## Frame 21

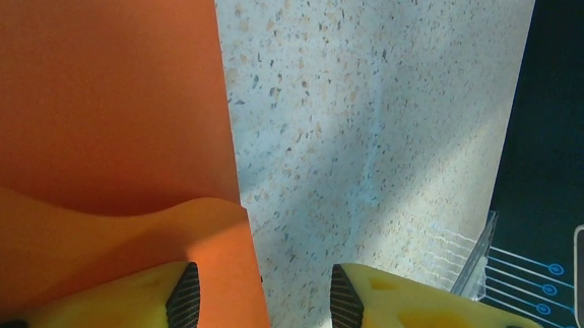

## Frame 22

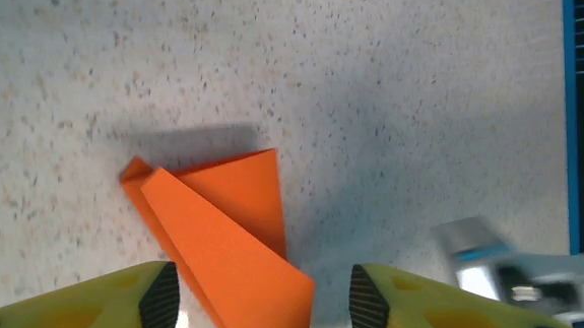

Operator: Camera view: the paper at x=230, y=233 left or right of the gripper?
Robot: Left.
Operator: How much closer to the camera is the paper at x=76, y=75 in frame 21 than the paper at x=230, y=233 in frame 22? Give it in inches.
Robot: 4.6 inches.
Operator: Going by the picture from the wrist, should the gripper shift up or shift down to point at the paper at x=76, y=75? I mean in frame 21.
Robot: Up.
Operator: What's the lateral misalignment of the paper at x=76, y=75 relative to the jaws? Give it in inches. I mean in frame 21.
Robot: 1.2 inches to the left.
